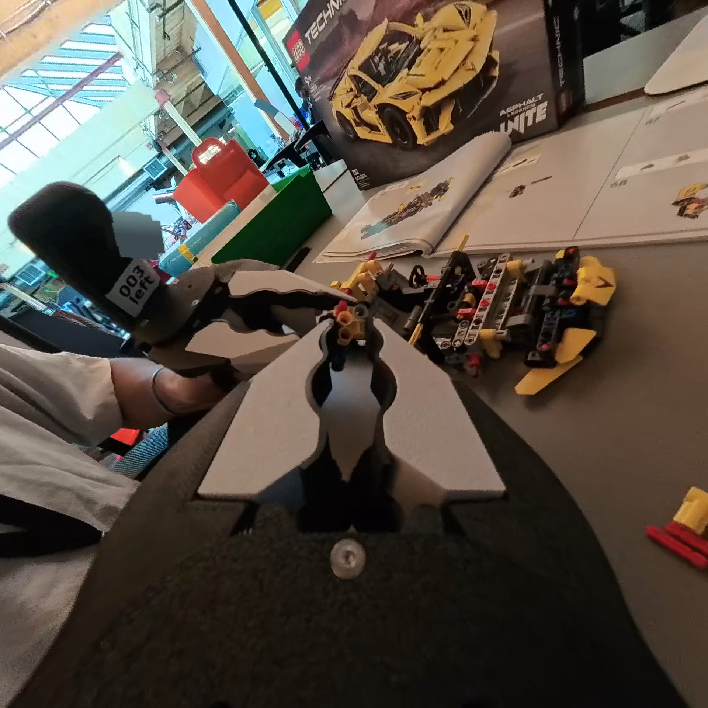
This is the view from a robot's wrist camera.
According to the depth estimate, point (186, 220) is 3615 mm from the camera.
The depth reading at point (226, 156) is 1282 mm.
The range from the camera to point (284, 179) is 697 mm.
